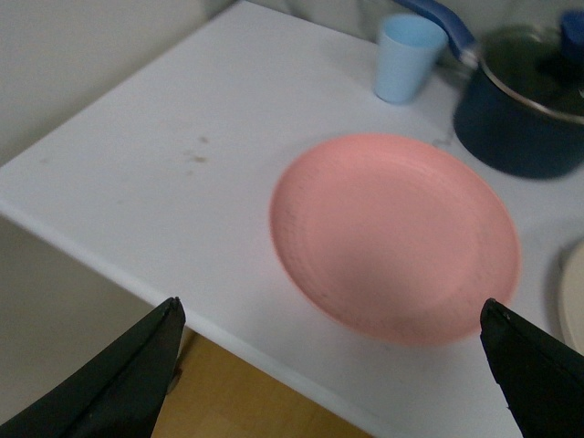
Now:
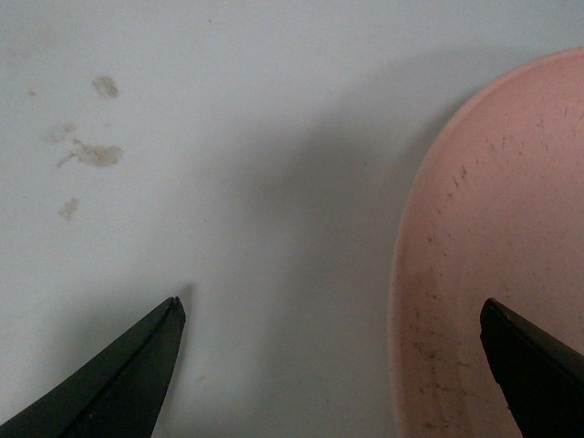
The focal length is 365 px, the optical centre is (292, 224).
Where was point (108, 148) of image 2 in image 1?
[202, 157]
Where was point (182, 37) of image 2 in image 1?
[230, 125]
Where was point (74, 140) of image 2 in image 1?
[192, 155]
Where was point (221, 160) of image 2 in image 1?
[237, 163]
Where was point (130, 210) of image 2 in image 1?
[207, 174]
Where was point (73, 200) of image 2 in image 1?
[191, 170]
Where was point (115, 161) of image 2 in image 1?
[204, 161]
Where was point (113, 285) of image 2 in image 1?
[201, 192]
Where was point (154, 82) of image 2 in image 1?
[218, 139]
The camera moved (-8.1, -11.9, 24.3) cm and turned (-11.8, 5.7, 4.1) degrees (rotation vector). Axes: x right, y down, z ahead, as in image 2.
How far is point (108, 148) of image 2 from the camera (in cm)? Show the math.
Same point in image 1: (202, 157)
Lens distortion: small
With the camera's turn undone = (202, 157) rotated by (11.8, -5.7, -4.1) degrees = (147, 80)
Shift in y = 80 − 148 = -68 px
Pixels from centre = 80 − 224 = -144 px
Depth = (focal length × move down − pixels from centre × move ahead) / shift = (365 × (-11.9) − (-144) × 24.3) / (-68) = (-4343.5 − (-3499.2)) / (-68) = -844.3 / (-68) = 12.4 cm
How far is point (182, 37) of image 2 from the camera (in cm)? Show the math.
Same point in image 1: (230, 125)
Lens distortion: small
With the camera's turn undone = (230, 125) rotated by (11.8, -5.7, -4.1) degrees = (174, 41)
Shift in x = 174 − 182 = -8 px, too small to triangulate
Estimated depth ≈ 15.3 cm
